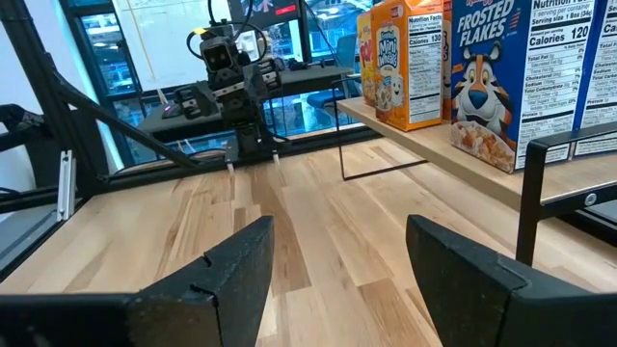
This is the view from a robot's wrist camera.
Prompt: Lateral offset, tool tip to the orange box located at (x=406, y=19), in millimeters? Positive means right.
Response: 70

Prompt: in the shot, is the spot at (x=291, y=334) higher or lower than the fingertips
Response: Lower.

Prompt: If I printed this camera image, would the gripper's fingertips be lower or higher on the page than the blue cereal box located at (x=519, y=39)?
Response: Lower.

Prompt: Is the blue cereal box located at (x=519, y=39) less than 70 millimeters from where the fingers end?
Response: No.

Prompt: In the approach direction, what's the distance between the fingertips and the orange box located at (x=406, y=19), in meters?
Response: 0.207

